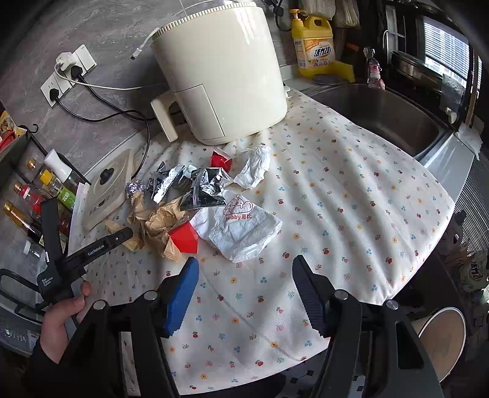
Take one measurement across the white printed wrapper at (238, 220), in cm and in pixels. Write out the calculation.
Actual size ≈ 7.4 cm
Edge pixels: (217, 248), (253, 203)
Apparent size = sqrt((253 - 217)^2 + (248 - 203)^2) = 58 px
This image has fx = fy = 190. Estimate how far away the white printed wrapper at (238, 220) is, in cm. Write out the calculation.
Distance from the camera = focal length * actual size / apparent size = 190 * 7.4 / 58 = 24.2 cm
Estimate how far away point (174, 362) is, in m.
0.16
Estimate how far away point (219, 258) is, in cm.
22.6
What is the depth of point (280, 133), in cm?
33.0
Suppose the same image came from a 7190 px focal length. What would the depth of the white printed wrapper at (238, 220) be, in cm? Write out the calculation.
Distance from the camera = focal length * actual size / apparent size = 7190 * 7.4 / 58 = 917.3 cm
